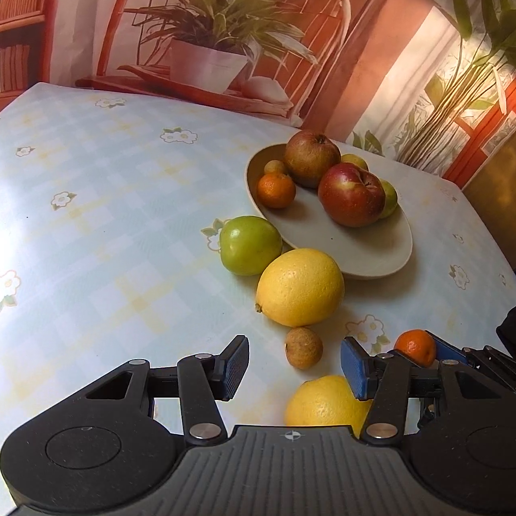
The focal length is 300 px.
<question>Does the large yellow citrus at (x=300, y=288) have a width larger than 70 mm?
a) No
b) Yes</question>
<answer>a</answer>
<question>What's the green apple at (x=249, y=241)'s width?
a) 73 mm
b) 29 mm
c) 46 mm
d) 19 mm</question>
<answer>c</answer>
